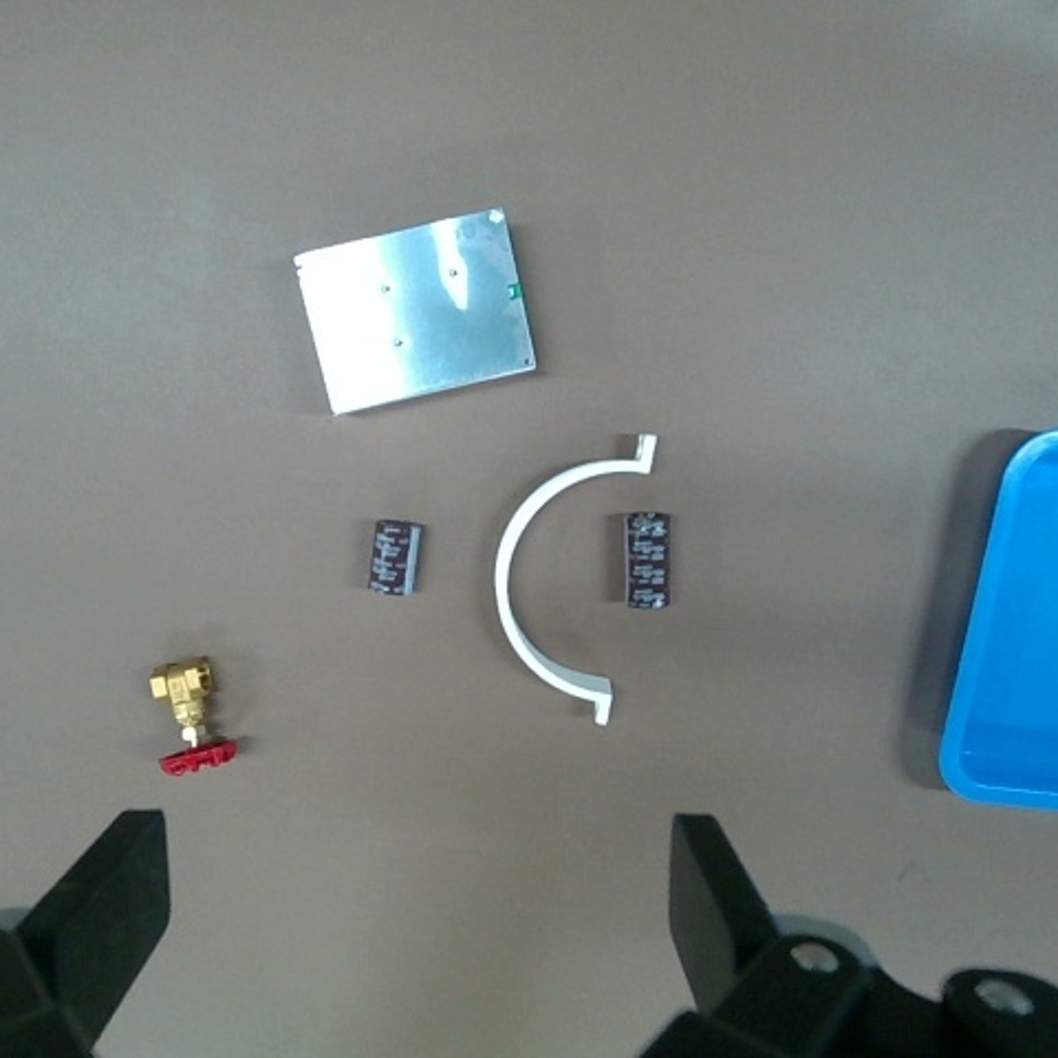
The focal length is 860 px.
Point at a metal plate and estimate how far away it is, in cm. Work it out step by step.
Location: (417, 307)
Endpoints: (314, 334), (520, 288)
Apparent size = √((520 - 314)² + (334 - 288)²) = 211 px
Real size ≈ 12.9 cm
Distance from the camera = focal length × real size / apparent size = 860 × 12.9 / 211 = 52.6 cm
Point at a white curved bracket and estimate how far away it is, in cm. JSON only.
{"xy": [594, 688], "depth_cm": 58.5}
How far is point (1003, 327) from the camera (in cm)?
56.7
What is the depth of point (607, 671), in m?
0.606
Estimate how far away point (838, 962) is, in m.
0.102
